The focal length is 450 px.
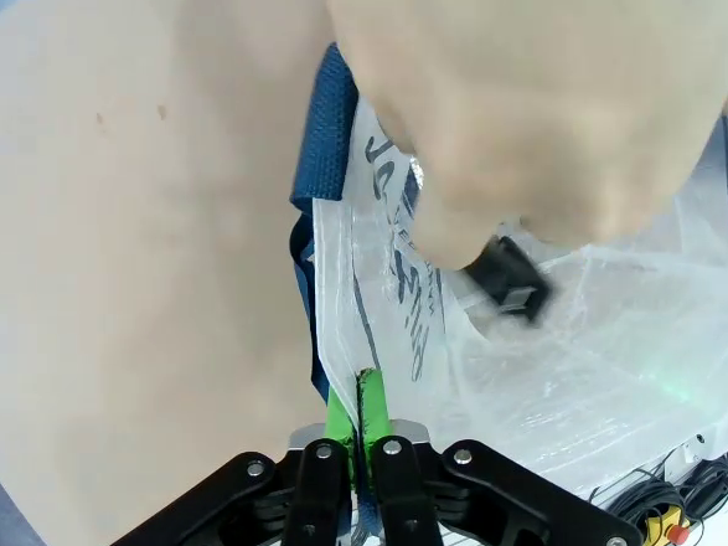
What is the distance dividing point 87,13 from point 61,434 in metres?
0.40

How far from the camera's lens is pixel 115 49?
0.32 metres

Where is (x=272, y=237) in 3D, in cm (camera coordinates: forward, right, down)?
(35.9, -7.5, -2.9)

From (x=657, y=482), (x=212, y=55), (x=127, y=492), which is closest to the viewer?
(x=212, y=55)

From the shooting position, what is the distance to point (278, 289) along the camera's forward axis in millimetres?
367

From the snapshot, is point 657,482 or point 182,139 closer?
point 182,139

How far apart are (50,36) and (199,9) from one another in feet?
0.49

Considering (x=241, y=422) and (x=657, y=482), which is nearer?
(x=241, y=422)

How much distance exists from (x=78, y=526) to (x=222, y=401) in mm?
253

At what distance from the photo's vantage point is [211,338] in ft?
1.20

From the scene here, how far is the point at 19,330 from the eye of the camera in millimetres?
335

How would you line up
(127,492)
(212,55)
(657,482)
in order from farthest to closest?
(657,482) → (127,492) → (212,55)

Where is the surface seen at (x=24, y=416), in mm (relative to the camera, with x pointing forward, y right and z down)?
(345, -345, 143)

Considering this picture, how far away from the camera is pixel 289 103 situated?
1.133 feet

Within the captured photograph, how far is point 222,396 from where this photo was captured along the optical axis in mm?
373

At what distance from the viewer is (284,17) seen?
0.33m

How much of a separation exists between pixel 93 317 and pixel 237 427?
16.3 centimetres

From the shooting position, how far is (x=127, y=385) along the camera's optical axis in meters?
0.36

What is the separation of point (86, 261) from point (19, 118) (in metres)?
0.16

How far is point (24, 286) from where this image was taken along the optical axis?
1.086 feet

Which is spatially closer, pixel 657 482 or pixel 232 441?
pixel 232 441

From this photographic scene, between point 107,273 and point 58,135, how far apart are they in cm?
13.3

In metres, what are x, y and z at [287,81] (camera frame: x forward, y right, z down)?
(0.342, -0.063, -0.157)
